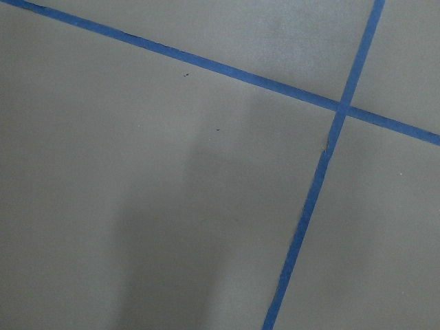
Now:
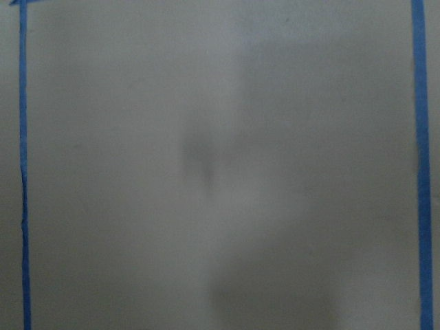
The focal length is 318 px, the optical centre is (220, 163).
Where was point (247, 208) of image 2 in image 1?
[120, 281]
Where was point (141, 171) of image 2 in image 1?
[34, 208]
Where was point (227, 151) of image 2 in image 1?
[122, 222]
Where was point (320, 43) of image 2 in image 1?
[237, 161]
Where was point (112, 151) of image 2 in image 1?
[13, 178]
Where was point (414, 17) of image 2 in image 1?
[317, 172]
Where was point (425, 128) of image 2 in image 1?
[291, 268]
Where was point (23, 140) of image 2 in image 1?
out of view
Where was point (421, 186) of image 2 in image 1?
[271, 315]
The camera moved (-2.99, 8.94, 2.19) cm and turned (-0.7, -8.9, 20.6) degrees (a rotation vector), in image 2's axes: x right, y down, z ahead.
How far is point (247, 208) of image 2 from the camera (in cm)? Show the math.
Same point in image 1: (120, 281)
Lens distortion: small
Corrected for the turn = (120, 281) rotated by (0.7, 8.9, -20.6) degrees = (217, 292)
Shift in y = 292 - 208 = 84 px
Pixels from centre = 292 - 163 = 129 px
Depth = (focal length * move down - pixels from centre * move ahead) / shift = (318 * 8.94 - 129 * 2.19) / 84 = (2842.92 - 282.51) / 84 = 2560.41 / 84 = 30.5 cm
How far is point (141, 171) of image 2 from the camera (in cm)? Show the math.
Same point in image 1: (34, 208)
Lens distortion: small
Corrected for the turn = (34, 208) rotated by (0.7, 8.9, -20.6) degrees = (119, 251)
Shift in y = 251 - 171 = 80 px
Pixels from centre = 251 - 163 = 88 px
Depth = (focal length * move down - pixels from centre * move ahead) / shift = (318 * 8.94 - 88 * 2.19) / 80 = (2842.92 - 192.72) / 80 = 2650.2 / 80 = 33.1 cm
